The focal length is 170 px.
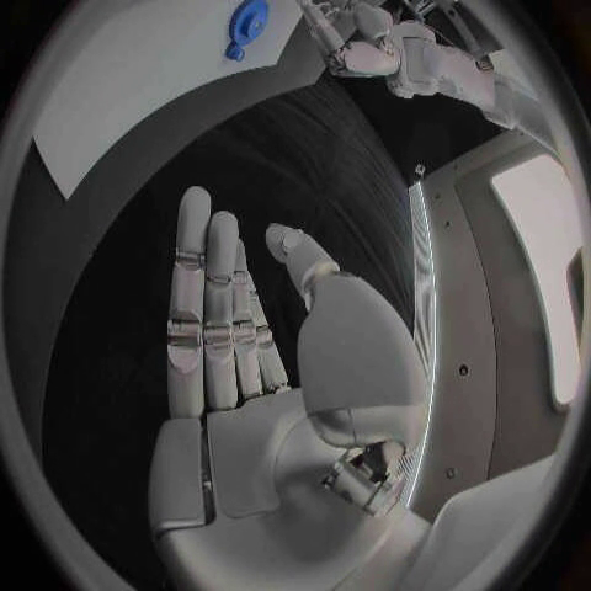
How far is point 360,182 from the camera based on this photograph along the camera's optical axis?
4.000 feet

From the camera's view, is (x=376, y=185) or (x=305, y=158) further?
(x=376, y=185)

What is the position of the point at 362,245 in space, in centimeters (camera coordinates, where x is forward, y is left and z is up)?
(107.3, -50.3, 27.4)

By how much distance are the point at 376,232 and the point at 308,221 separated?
743 millimetres

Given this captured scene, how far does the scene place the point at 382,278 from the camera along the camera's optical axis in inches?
45.92

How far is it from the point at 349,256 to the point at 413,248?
1567 mm

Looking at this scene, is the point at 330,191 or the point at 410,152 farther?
the point at 410,152

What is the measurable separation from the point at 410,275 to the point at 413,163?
1.777 meters

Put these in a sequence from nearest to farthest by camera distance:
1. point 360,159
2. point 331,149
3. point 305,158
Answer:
point 305,158
point 331,149
point 360,159

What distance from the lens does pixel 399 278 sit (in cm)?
137.4

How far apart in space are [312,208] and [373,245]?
61.4 centimetres

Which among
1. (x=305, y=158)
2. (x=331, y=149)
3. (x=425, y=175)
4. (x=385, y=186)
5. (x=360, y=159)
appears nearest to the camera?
(x=305, y=158)

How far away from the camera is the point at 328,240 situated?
2.898 ft

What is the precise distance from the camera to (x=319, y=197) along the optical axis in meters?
0.898

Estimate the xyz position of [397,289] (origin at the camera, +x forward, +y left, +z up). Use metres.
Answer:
(1.301, -0.952, 0.034)

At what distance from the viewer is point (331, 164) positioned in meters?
1.028

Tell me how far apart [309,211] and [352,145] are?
1.044 metres

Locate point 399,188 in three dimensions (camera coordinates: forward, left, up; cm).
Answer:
(194.3, -160.6, 124.7)

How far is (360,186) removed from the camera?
120.4 centimetres

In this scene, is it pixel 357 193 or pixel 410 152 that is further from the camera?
pixel 410 152

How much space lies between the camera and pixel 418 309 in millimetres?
1496

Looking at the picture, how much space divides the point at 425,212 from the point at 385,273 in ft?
5.362

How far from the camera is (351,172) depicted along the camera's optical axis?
45.82 inches
